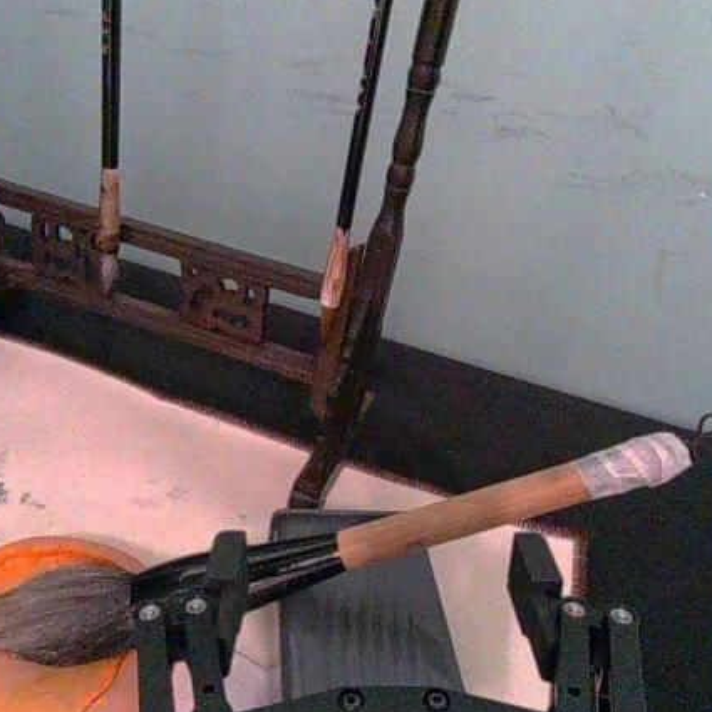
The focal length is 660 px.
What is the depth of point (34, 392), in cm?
37.6
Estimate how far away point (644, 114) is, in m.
0.389
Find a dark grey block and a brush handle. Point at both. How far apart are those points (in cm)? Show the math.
Dark grey block: at (371, 627), depth ≈ 22.3 cm
Brush handle: at (642, 461), depth ≈ 20.6 cm
Gap in the image plane ≈ 10.3 cm
Depth gap = 22.3 - 20.6 = 1.7 cm
Total distance = √(gap in the image plane² + depth gap²) = √(10.3² + 1.7²) = 10.4 cm
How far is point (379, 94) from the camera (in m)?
0.433
